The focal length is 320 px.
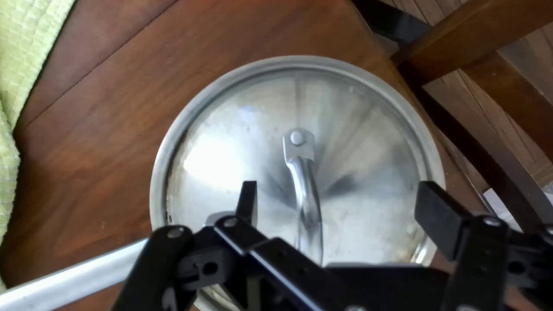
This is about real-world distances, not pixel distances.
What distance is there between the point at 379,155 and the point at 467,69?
0.128 metres

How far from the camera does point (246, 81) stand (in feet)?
0.656

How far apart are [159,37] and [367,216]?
0.230 metres

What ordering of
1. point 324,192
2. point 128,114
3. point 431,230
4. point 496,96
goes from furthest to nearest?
point 128,114 > point 496,96 > point 324,192 > point 431,230

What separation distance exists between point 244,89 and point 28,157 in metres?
0.235

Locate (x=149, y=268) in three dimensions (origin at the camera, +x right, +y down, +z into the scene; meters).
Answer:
(-0.037, 0.032, 0.092)

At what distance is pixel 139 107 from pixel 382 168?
217mm

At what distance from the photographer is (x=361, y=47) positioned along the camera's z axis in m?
0.278

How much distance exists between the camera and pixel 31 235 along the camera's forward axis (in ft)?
1.005

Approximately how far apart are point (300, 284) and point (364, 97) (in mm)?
146

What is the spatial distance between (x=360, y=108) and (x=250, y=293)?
0.137 meters

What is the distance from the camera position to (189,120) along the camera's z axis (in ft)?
0.666

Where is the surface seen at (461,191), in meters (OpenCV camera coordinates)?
(0.168, 0.032, 0.289)

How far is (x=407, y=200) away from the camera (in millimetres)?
204

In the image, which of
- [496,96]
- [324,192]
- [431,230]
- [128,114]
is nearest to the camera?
[431,230]

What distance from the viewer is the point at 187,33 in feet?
0.916

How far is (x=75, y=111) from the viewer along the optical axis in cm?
28.8

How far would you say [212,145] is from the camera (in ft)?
0.665

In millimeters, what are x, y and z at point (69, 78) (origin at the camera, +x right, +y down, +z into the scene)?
(-187, -70, 285)

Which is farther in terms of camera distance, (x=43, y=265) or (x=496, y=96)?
(x=43, y=265)

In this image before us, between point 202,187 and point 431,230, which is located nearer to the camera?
point 431,230

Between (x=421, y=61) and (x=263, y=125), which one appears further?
(x=421, y=61)

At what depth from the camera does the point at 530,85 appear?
0.232 metres
